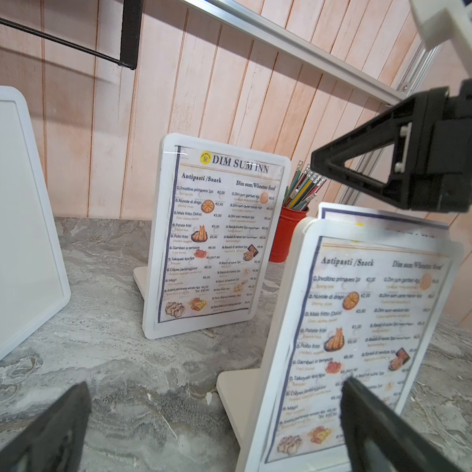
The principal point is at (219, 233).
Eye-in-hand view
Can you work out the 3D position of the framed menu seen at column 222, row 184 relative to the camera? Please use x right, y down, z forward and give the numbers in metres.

(0.008, -0.056, 0.277)

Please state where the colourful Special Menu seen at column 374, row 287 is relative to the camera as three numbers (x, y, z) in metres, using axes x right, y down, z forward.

(0.117, 0.032, 0.193)

